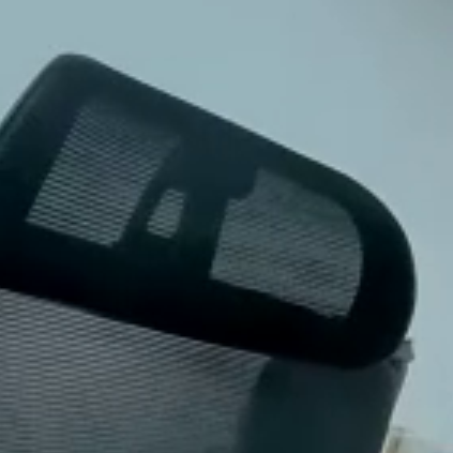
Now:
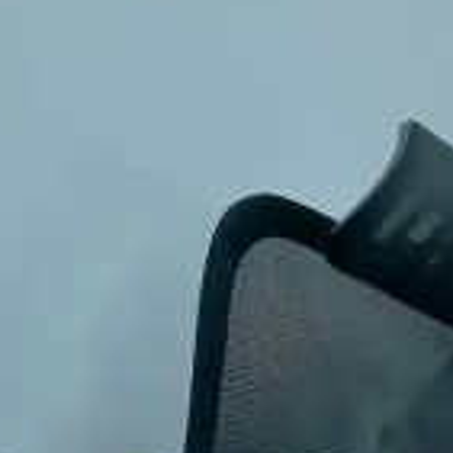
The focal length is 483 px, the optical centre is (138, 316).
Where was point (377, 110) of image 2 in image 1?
hidden
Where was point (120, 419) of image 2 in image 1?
out of view
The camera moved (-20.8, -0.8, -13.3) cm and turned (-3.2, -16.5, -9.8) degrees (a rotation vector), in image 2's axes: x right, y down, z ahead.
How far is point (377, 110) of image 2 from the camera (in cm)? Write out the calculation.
Match in image 1: hidden, so can't triangulate
Estimated depth ≈ 81.6 cm
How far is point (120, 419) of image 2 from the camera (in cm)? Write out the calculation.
Match in image 1: out of view, so can't triangulate
Estimated depth ≈ 87.1 cm
